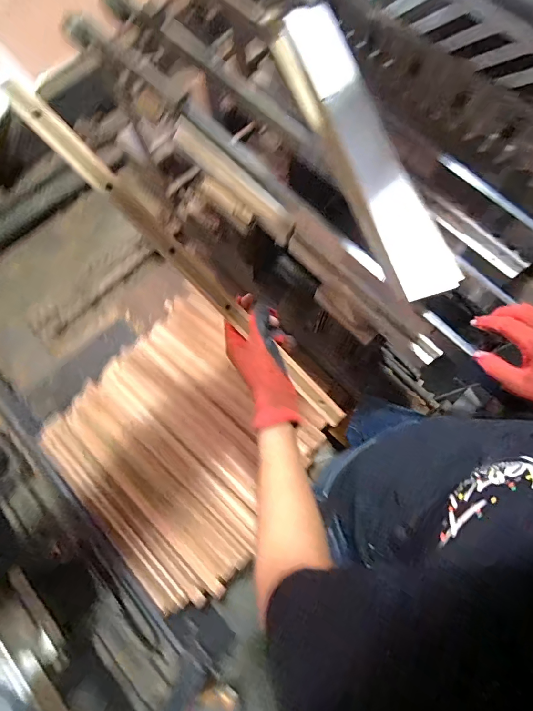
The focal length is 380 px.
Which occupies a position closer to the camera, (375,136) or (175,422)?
(375,136)

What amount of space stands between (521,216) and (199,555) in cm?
94.6

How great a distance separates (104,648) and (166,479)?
35.4 centimetres

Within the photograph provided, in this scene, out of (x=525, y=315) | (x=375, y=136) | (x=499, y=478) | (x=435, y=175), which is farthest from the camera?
(x=435, y=175)

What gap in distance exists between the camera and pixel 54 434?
3.327ft

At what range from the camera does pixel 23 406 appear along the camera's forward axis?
111.3 cm

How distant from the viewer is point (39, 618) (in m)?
0.634

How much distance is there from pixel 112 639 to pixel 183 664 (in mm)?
175

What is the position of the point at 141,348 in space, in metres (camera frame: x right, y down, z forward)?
(-0.331, -0.021, 1.015)

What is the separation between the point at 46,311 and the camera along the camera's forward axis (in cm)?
143.7

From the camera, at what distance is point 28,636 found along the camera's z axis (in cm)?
60.7

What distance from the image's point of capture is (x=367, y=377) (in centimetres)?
94.6

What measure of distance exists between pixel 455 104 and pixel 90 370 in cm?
107.5

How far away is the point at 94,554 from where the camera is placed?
904mm

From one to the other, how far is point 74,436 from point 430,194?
39.15 inches

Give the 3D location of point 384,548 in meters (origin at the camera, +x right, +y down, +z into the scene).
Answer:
(0.117, 0.191, 0.388)

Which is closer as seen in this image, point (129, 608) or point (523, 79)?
point (523, 79)

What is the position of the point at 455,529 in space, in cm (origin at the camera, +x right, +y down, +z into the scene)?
(11.1, 10.1, 22.7)

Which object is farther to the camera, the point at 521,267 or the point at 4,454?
the point at 4,454

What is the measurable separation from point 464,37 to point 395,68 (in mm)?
151

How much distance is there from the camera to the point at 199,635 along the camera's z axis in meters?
0.979

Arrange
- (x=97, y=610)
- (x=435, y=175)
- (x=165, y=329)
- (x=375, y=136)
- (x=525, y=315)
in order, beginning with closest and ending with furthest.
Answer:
1. (x=525, y=315)
2. (x=375, y=136)
3. (x=435, y=175)
4. (x=97, y=610)
5. (x=165, y=329)

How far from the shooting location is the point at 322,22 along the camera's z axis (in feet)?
2.012
